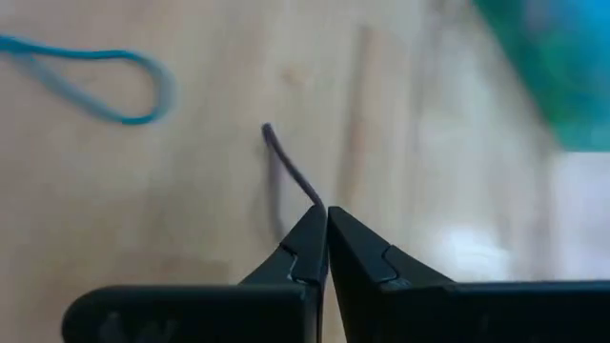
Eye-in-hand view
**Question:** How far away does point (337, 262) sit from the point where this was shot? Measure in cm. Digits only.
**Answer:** 8.8

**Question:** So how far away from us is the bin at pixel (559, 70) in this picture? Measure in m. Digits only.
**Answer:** 0.204

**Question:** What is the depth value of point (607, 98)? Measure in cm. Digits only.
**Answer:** 19.6

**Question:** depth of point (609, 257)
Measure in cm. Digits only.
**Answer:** 24.2

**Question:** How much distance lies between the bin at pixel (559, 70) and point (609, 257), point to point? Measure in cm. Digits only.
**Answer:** 15.7

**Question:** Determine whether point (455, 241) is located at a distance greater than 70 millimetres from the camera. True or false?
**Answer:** true

